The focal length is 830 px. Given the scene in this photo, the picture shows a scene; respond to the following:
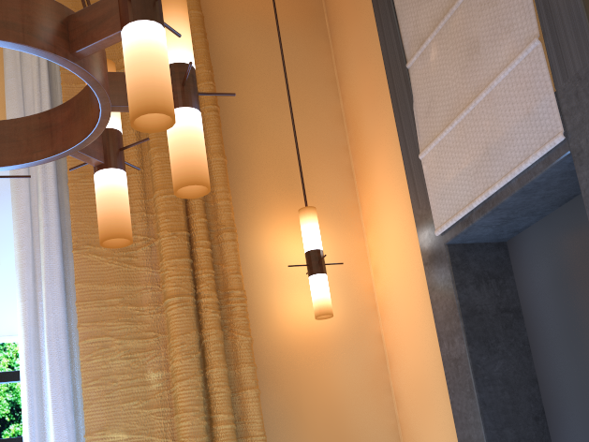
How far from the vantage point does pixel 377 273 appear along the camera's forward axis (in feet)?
13.5

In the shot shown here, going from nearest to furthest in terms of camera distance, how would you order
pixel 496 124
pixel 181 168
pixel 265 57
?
pixel 181 168 < pixel 496 124 < pixel 265 57

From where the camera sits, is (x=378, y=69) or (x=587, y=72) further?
(x=378, y=69)

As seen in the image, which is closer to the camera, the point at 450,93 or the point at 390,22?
the point at 450,93

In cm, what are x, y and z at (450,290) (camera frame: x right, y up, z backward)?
(63, -28, -336)

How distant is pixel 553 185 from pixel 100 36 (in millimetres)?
1794

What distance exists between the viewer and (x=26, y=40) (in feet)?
5.41

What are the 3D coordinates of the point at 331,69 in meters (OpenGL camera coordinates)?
(0.20, 0.81, -4.55)

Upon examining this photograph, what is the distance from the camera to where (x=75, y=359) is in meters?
3.52

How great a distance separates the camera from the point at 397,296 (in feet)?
12.8

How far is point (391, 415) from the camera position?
392 centimetres

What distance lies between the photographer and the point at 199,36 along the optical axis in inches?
163

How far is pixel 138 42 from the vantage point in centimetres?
161

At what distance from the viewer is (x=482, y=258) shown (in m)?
3.43

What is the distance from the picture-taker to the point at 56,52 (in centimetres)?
169

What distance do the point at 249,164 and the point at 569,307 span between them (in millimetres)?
1768

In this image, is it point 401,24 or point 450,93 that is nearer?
point 450,93

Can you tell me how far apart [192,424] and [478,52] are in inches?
73.0

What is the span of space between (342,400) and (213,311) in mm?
782

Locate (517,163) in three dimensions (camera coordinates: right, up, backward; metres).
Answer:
(0.77, 0.20, -2.89)

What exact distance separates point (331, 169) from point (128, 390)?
158 cm

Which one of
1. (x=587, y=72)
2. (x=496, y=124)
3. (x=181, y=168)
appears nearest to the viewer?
(x=181, y=168)

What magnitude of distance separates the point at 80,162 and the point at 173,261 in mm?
629
